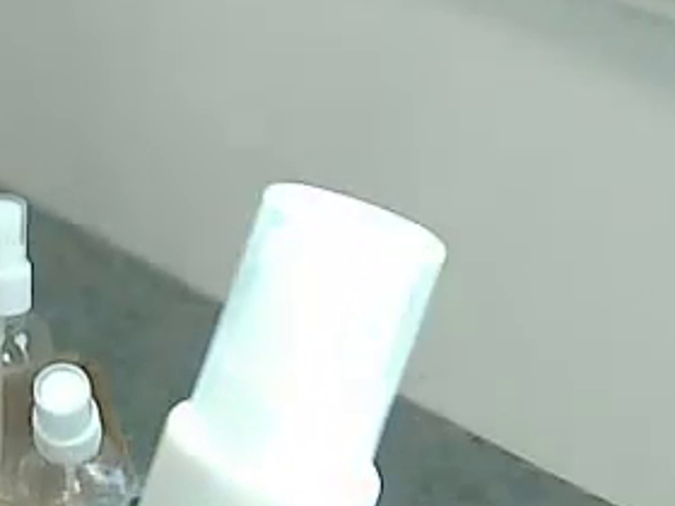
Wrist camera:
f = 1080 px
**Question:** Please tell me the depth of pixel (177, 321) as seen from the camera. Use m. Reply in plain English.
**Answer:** Looking through the camera, pixel (177, 321) is about 0.565 metres away.

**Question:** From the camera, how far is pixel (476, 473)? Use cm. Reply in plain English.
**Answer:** From where the picture was taken, pixel (476, 473) is about 51.9 centimetres away.

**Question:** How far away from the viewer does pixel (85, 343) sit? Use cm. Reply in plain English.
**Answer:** In camera coordinates, pixel (85, 343) has a depth of 54.5 centimetres.

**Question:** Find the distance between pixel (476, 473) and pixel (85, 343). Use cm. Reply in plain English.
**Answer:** The distance from pixel (476, 473) to pixel (85, 343) is 20.6 centimetres.

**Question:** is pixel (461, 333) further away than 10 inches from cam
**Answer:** Yes

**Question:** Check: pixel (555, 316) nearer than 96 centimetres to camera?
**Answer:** Yes

